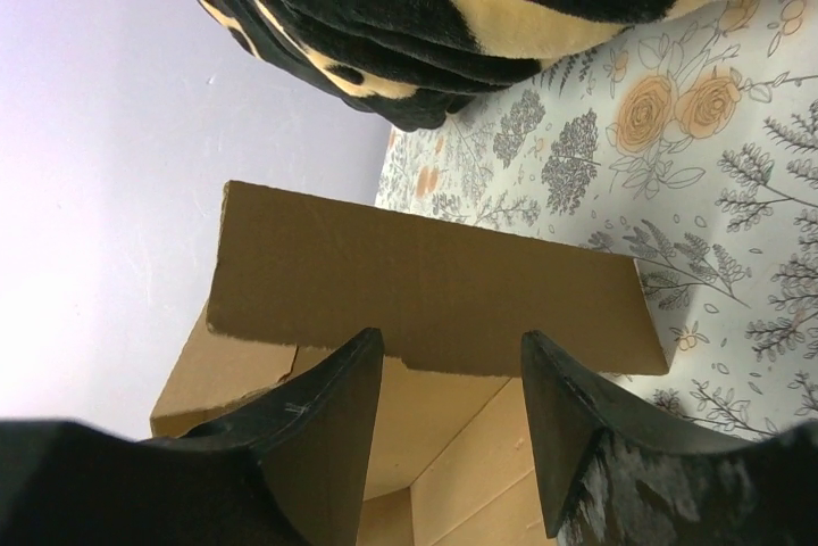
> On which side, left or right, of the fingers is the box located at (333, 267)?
Left.
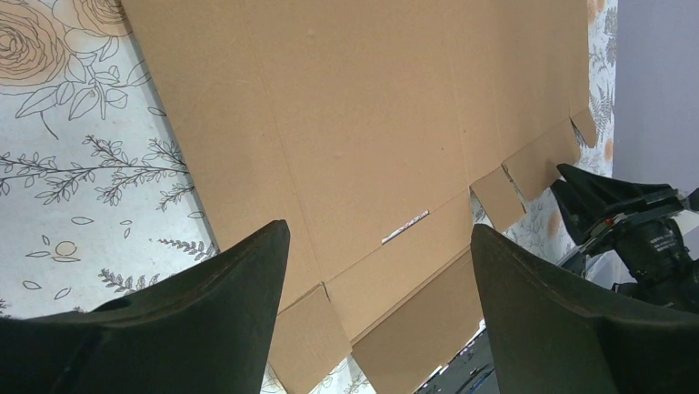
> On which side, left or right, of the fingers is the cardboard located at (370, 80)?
Left.
